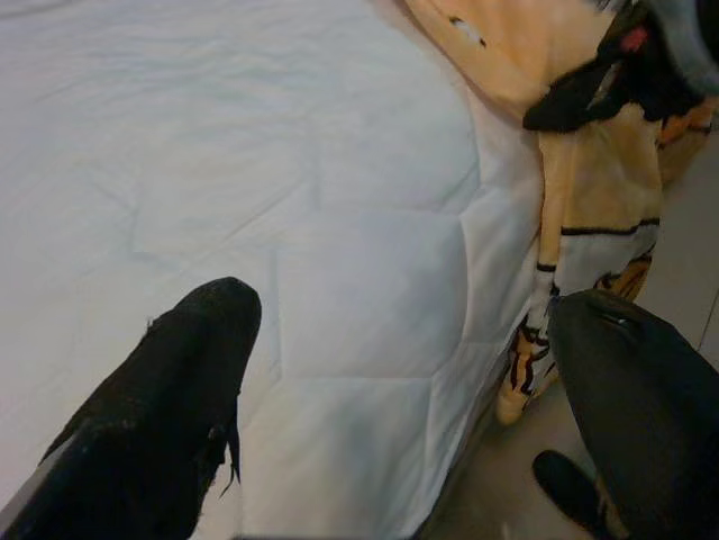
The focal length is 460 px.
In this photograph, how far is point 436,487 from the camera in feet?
0.935

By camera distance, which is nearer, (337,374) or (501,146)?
(337,374)

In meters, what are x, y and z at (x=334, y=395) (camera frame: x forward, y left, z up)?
(0.251, 0.016, -0.067)

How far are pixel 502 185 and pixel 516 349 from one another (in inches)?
5.98

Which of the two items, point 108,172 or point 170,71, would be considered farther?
point 170,71

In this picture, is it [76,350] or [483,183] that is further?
[483,183]

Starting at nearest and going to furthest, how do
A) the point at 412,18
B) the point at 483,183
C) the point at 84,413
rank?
the point at 84,413 → the point at 483,183 → the point at 412,18

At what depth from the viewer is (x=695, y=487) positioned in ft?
0.199

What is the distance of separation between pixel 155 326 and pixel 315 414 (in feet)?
0.584

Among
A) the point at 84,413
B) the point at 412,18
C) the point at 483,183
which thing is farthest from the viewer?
the point at 412,18

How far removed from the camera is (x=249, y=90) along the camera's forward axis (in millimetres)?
367

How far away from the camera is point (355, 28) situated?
39.3cm

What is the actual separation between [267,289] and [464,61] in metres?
0.229

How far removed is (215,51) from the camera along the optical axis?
40.3 centimetres

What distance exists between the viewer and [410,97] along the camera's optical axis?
344 millimetres

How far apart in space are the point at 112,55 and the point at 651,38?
1.408ft

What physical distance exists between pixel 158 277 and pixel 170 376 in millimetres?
235

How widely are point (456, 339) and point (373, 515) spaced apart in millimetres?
115

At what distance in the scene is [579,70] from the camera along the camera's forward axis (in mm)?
267

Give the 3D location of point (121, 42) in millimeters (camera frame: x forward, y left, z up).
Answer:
(431, 229, 217)

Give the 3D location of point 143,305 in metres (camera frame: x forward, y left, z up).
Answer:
(0.270, 0.130, -0.020)

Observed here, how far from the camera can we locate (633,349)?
7.4cm

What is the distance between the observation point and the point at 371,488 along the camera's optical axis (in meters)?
0.254
